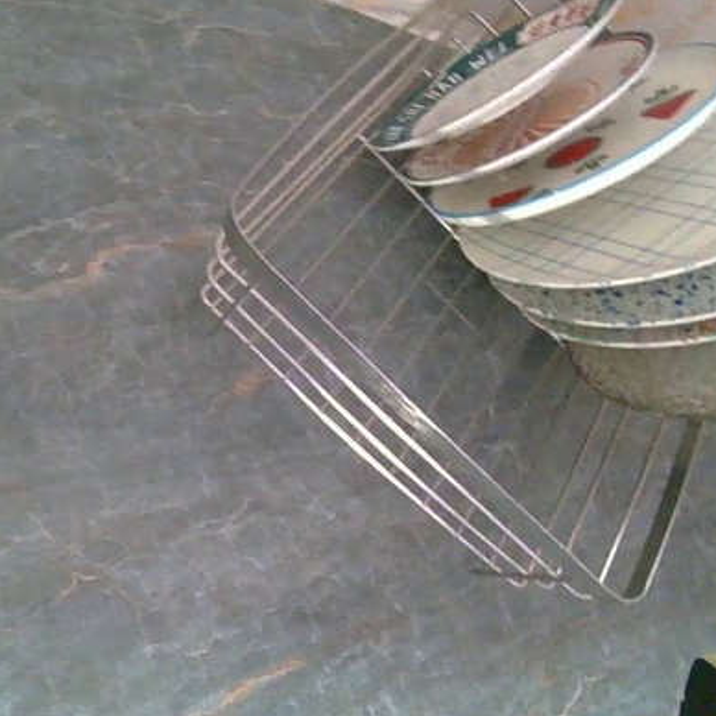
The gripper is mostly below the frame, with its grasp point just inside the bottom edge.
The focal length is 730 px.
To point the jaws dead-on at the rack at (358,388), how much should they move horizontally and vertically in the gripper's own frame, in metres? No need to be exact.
right 0.02 m, then down 0.08 m
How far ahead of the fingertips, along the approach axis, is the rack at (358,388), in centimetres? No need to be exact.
29 cm
